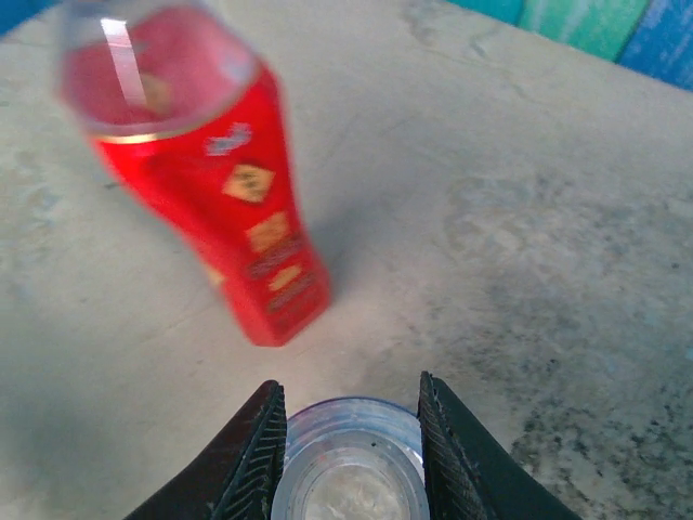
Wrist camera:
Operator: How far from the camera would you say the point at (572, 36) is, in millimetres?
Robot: 380 mm
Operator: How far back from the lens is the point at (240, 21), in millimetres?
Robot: 415 mm
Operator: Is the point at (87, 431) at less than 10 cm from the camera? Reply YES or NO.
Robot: NO
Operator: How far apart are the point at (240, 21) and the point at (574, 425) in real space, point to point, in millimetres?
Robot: 437 mm
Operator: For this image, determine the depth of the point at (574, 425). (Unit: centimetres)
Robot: 22.7 cm
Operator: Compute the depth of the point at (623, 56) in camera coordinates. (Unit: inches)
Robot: 14.4 in
